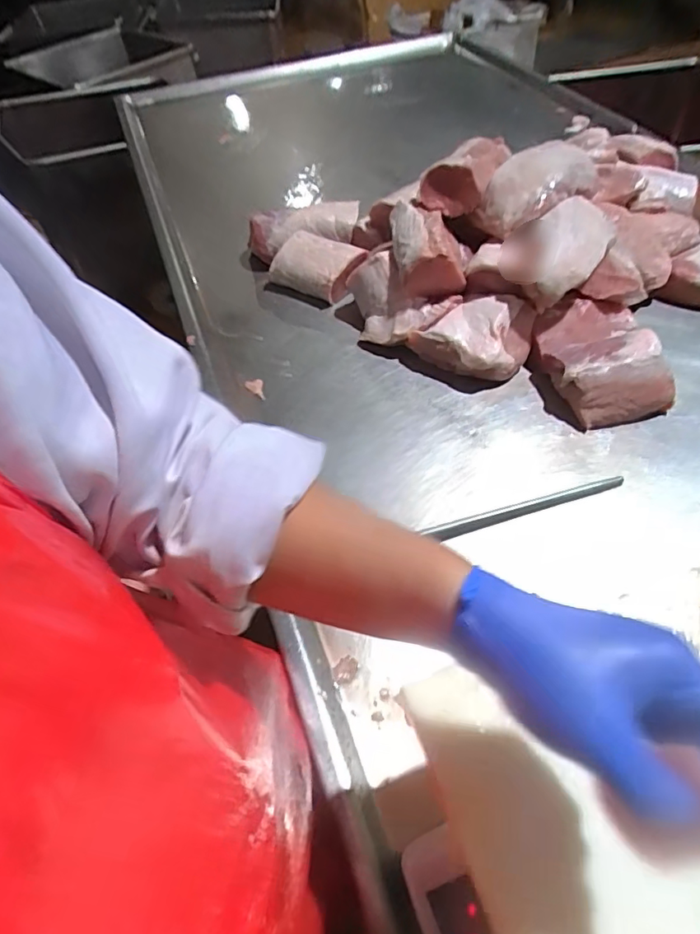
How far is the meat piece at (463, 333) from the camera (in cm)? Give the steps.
Opposite edges: (407, 341), (530, 340)
True size ≈ 18.6 cm
Apparent size = sqrt((530 - 407)^2 + (341 - 340)^2) = 123 px
Focal length ≈ 540 px
Depth = focal length * true size / apparent size = 540 * 18.6 / 123 = 81.7 cm
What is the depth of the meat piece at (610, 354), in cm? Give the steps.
Opposite edges: (528, 365), (668, 365)
True size ≈ 20.0 cm
Apparent size = 668 - 528 = 140 px
Depth = focal length * true size / apparent size = 540 * 20.0 / 140 = 77.1 cm
